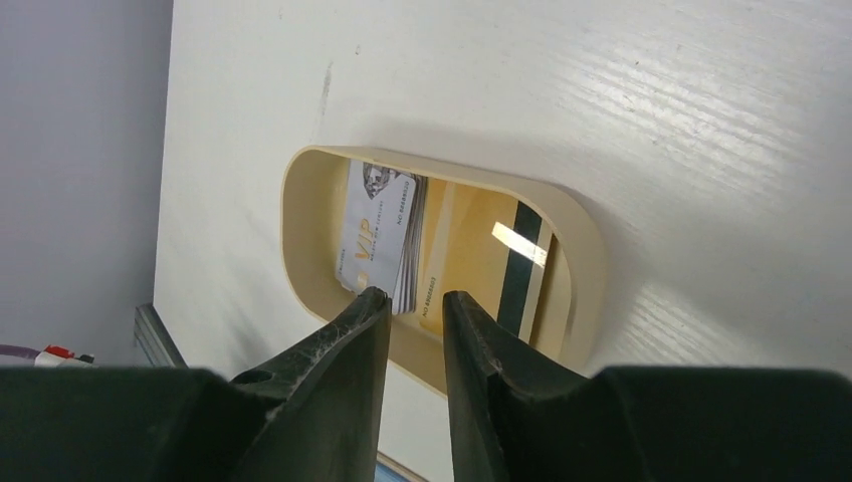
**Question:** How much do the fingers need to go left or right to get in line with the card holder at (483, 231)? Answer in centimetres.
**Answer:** right by 3.2 centimetres

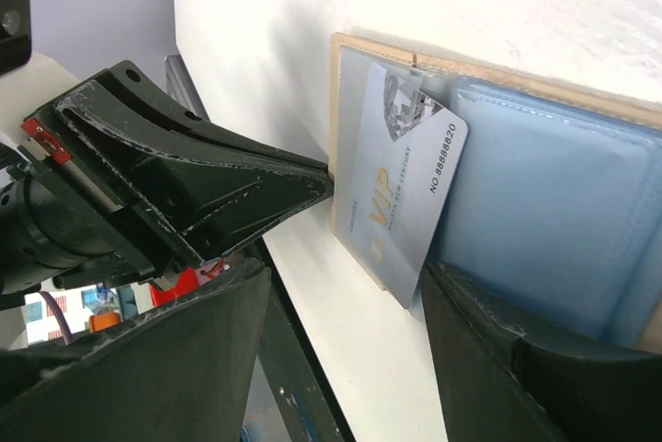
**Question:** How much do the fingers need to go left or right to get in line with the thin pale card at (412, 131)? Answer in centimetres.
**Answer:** right by 2.4 centimetres

